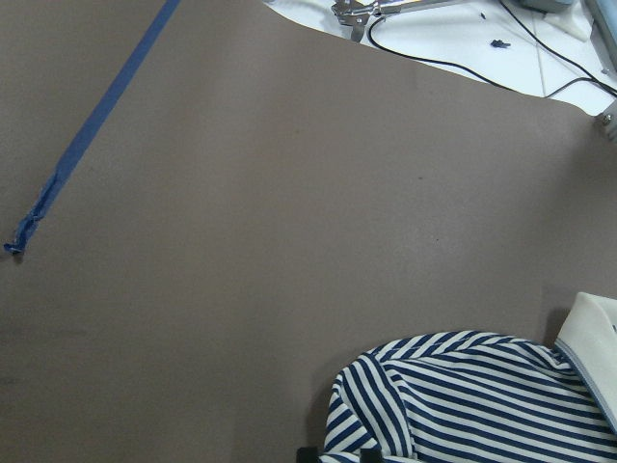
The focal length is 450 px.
Operator: camera to pixel 475,197 distance pls
[a] 312 millimetres [b] 524 millimetres
Robot: a
Operator: Along the viewing direction, how far away is pixel 569,241?
[a] 310 millimetres [b] 848 millimetres [c] 187 millimetres [d] 513 millimetres
Robot: a
Operator: Compare the depth of pixel 551,71 and pixel 483,331. Which is farther?
[a] pixel 551,71 [b] pixel 483,331
Robot: a
